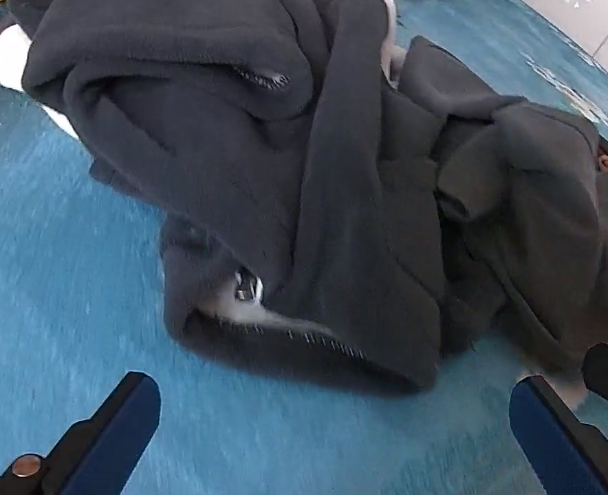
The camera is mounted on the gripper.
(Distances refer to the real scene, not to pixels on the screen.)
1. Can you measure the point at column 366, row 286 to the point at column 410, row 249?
about 2.7 centimetres
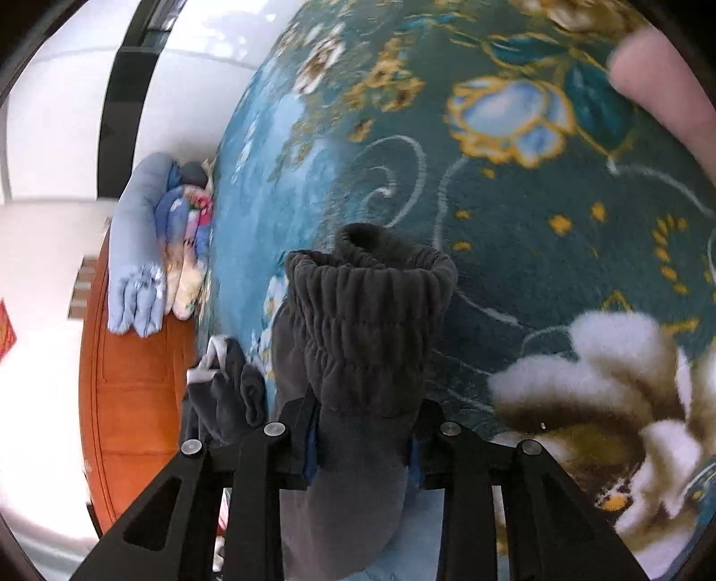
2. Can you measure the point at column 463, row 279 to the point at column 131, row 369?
about 123.8 centimetres
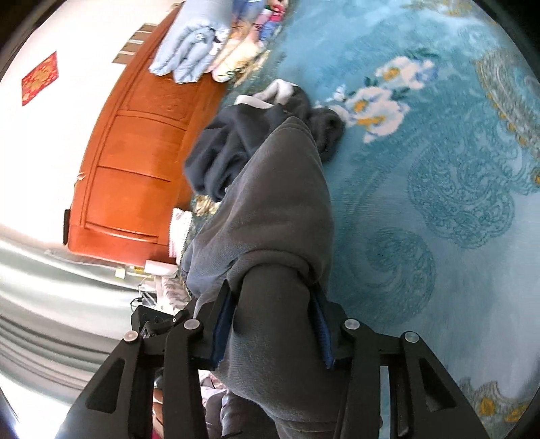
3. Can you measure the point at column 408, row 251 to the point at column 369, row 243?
about 4.8 centimetres
